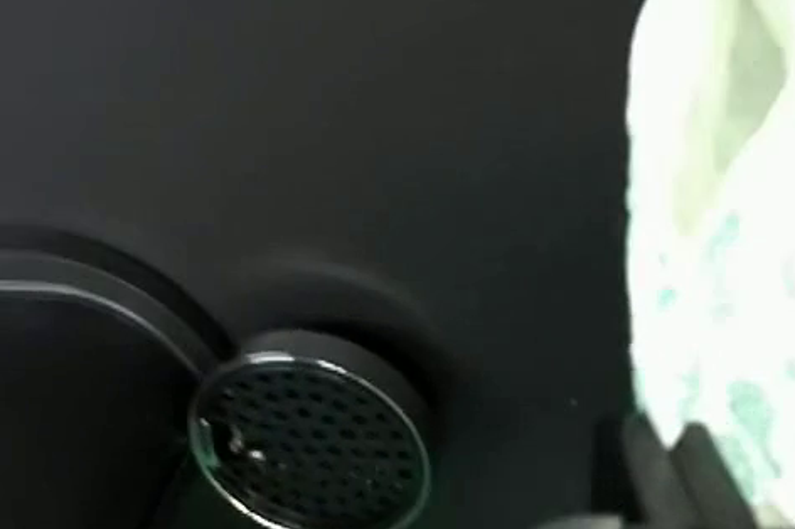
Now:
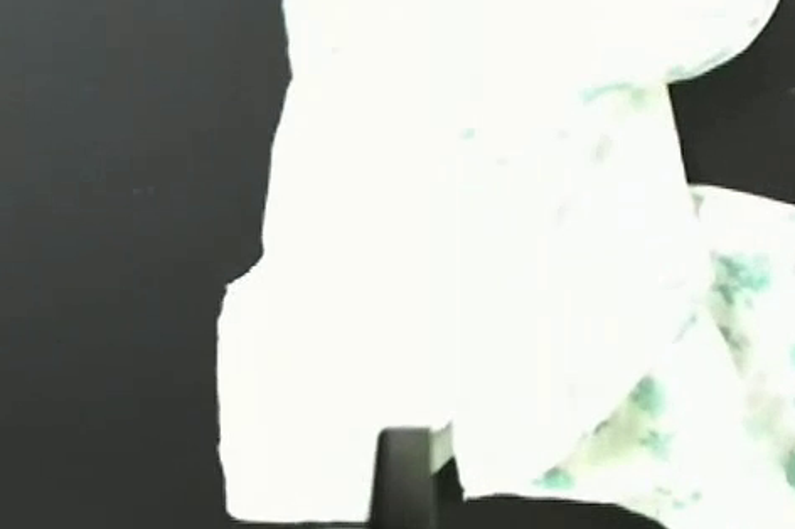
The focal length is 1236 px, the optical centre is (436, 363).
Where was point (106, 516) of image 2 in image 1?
[115, 8]
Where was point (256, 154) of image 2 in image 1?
out of view
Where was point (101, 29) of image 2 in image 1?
out of view
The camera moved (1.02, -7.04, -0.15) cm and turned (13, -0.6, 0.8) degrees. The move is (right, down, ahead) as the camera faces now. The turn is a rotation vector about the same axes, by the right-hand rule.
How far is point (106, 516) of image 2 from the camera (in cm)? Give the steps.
Same point in image 1: (115, 8)
Lens distortion: small
With the camera's turn undone = (115, 8) rotated by (-13, 0.6, -0.8) degrees = (138, 302)
Shift in y = 302 − 516 = -214 px
Pixels from centre = 302 − 363 = -61 px
Depth = (focal length × move down − pixels from centre × move ahead) ÷ shift = (1236 × (-7.04) − (-61) × (-0.15)) ÷ (-214) = (-8701.44 − 9.15) ÷ (-214) = -8710.59 ÷ (-214) = 40.7 cm
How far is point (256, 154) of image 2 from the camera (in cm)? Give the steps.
Same point in image 1: out of view, so can't triangulate
Estimated depth ≈ 33.7 cm
